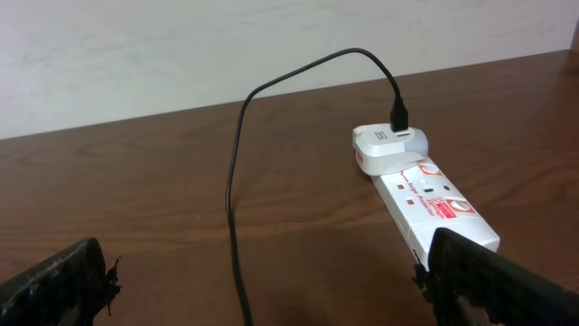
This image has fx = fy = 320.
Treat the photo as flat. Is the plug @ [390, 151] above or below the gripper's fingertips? The plug @ [390, 151] appears above the gripper's fingertips in the photo.
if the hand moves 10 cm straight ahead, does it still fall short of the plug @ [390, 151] yes
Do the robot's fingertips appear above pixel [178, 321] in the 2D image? Yes.
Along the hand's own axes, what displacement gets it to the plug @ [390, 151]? It's 13.1 cm to the right, 6.8 cm down and 21.9 cm forward in the gripper's frame.
